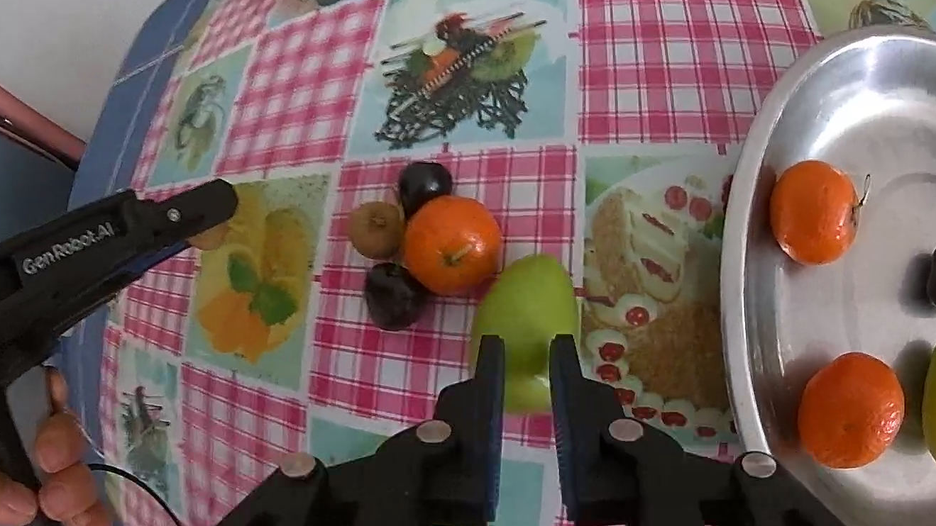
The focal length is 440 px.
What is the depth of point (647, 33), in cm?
18.9
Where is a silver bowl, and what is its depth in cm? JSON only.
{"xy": [744, 260], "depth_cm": 12.3}
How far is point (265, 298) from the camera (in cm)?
20.8
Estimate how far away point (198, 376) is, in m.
0.209
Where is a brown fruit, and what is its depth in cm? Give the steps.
Position in the image: (376, 228)
Edges: (367, 258), (382, 201)
Span in the image = √((382 − 367)² + (258 − 201)²) = 59 px
Physical span ≈ 2.5 cm
Depth = focal length × physical span ÷ span in the image = 440 × 2.5 ÷ 59 = 18.6 cm
